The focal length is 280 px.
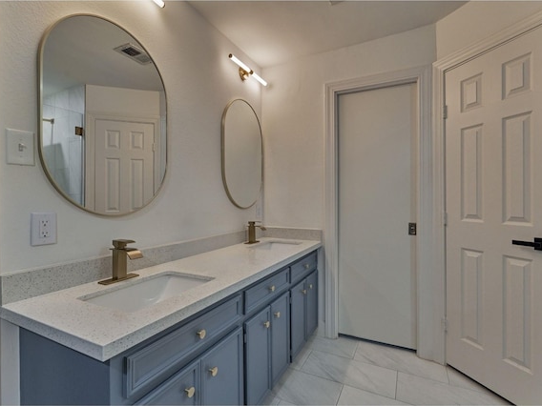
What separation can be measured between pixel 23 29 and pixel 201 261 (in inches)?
49.9

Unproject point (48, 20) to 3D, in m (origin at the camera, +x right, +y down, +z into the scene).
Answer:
(-0.89, -0.73, 1.13)

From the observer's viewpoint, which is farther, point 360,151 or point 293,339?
point 360,151

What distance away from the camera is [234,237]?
2.26 meters

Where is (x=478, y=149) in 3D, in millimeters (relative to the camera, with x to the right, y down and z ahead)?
(1338, -347, 1811)

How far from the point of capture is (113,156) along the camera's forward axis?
138cm

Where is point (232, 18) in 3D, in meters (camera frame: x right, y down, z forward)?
(-0.27, -1.31, 1.99)

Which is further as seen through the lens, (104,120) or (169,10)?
(169,10)

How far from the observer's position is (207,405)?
1.10m

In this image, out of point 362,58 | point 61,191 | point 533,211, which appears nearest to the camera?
point 61,191

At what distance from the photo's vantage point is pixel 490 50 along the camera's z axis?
1.72 m

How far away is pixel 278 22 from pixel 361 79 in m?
0.81

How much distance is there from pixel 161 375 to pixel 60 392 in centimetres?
30

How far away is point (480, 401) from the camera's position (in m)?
1.67

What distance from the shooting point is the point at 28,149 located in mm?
1064

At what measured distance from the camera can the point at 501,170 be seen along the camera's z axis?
1687 mm

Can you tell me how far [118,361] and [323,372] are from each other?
5.24ft

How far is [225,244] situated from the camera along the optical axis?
215cm

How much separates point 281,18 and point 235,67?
54cm

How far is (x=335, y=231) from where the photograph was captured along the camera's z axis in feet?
7.92

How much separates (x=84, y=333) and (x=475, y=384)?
2.27m

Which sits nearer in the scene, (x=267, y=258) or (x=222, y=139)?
(x=267, y=258)

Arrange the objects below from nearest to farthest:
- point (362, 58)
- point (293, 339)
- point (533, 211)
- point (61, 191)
point (61, 191) < point (533, 211) < point (293, 339) < point (362, 58)
